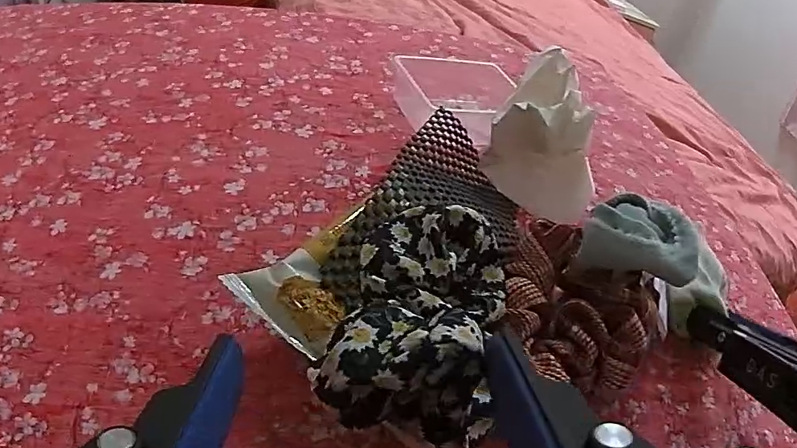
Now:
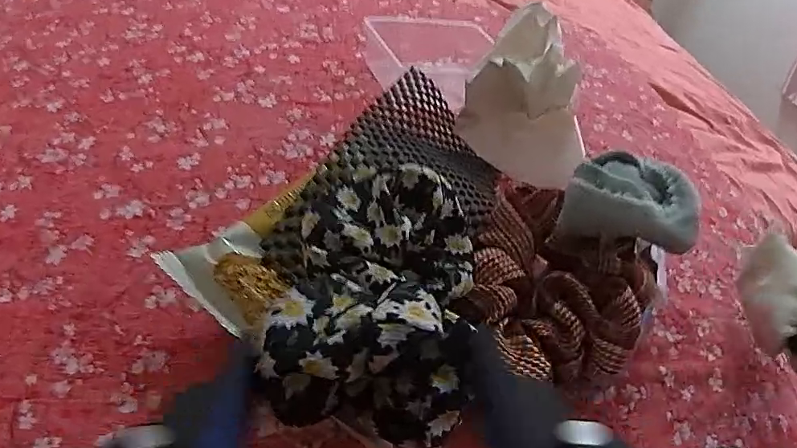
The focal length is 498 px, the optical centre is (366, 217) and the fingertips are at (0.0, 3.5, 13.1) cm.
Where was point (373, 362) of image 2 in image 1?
[430, 376]
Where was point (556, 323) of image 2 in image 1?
[573, 344]
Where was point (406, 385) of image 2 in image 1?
[451, 396]
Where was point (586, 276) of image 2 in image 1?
[600, 304]
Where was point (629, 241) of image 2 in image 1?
[636, 274]
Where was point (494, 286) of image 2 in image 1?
[521, 310]
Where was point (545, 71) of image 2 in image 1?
[563, 116]
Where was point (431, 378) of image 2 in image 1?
[472, 390]
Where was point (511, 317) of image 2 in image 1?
[535, 337]
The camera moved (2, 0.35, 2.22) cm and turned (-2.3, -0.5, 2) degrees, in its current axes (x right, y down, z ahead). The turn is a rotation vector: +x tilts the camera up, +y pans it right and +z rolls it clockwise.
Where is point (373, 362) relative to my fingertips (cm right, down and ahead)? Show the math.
In image 1: (430, 376)
Lens distortion: small
Corrected for the turn = (430, 376) rotated by (2.3, 0.5, -2) degrees = (439, 352)
Disparity in x = 439 − 373 = 66 px
Pixels from centre = 439 − 366 = 73 px
Depth = (focal length × move right − pixels from centre × move ahead) / disparity = (498 × 2 − 73 × 2.22) / 66 = (996 − 162.06) / 66 = 833.94 / 66 = 12.6 cm
Right of the camera = (x − centre x) × depth / focal length = (373 − 366) × 12.6 / 498 = 0.2 cm
Down from the camera = (y − centre y) × depth / focal length = (362 − 217) × 12.6 / 498 = 3.7 cm
Offset = (right, down, depth) − fingertips = (0.2, 3.7, 12.6) − (0.0, 3.5, 13.1) = (0.2, 0.2, -0.5) cm
Would the fingertips close on that exact spot? yes
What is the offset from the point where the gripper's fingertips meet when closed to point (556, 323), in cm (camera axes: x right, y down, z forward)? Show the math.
In image 1: (573, 344)
Lens distortion: too large to triangulate
Depth ≈ 16.1 cm
Right of the camera ≈ 6.6 cm
Down from the camera ≈ 3.7 cm
Offset = (right, down, depth) − fingertips = (6.6, 3.7, 16.1) − (0.0, 3.5, 13.1) = (6.6, 0.2, 3.0) cm
Would the fingertips close on that exact spot? no
